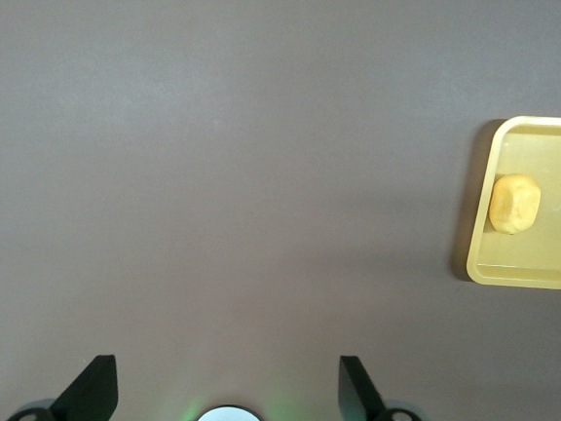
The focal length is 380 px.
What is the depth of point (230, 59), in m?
0.566
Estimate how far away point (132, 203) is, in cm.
63.2
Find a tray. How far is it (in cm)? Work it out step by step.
Location: (523, 258)
Edges: (513, 118), (513, 286)
Span in pixels = 286 - 118 = 168 px
Physical span ~ 26.2 cm
Depth = focal length * physical span / span in pixels = 380 * 26.2 / 168 = 59.3 cm
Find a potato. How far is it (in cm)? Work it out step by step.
Location: (516, 194)
Edges: (509, 233), (520, 173)
Span in pixels = sqrt((520 - 509)**2 + (233 - 173)**2) = 61 px
Physical span ~ 9.0 cm
Depth = focal length * physical span / span in pixels = 380 * 9.0 / 61 = 56.1 cm
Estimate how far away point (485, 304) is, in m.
0.634
